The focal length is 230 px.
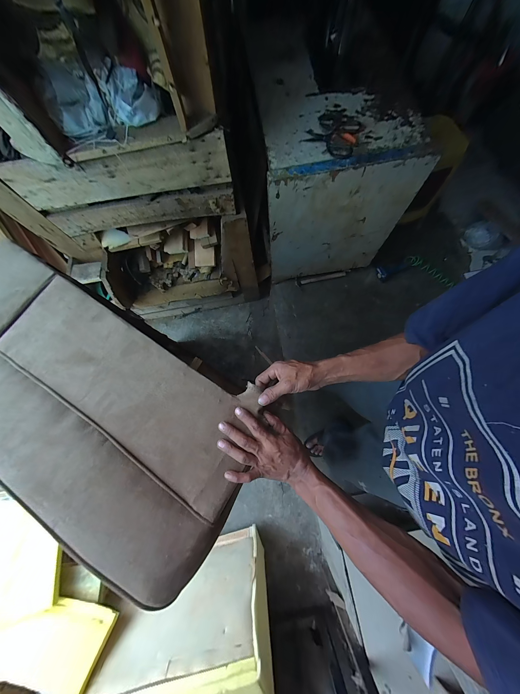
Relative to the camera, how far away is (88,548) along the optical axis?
14.95 inches

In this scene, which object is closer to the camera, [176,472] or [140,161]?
[176,472]

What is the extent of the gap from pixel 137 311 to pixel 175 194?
2.709 ft

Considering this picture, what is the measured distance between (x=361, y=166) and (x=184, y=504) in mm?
1051

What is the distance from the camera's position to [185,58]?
54.2 cm

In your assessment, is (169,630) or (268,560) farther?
(268,560)

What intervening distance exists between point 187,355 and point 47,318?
0.962 meters

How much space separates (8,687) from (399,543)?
144.9 centimetres

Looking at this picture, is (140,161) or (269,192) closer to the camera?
(140,161)

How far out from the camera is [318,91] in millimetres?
863

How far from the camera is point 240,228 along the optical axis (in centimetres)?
96.3

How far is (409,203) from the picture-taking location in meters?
0.952

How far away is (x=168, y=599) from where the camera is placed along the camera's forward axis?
0.381m

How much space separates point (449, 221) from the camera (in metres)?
1.386

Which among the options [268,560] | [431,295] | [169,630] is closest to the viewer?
[169,630]

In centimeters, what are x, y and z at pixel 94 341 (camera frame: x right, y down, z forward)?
(-34.5, -1.1, 48.6)

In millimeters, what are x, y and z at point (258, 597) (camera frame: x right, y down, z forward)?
(-6, 943, 876)

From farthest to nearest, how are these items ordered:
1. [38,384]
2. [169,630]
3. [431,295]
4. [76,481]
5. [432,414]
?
[431,295] → [169,630] → [38,384] → [76,481] → [432,414]

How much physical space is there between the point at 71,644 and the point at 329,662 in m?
0.934

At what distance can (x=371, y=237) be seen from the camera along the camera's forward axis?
3.686ft

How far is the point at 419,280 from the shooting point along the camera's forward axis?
53.31 inches

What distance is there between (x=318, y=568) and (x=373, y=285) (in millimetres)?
1506

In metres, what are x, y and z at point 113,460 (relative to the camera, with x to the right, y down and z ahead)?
(-0.263, 0.203, 0.418)
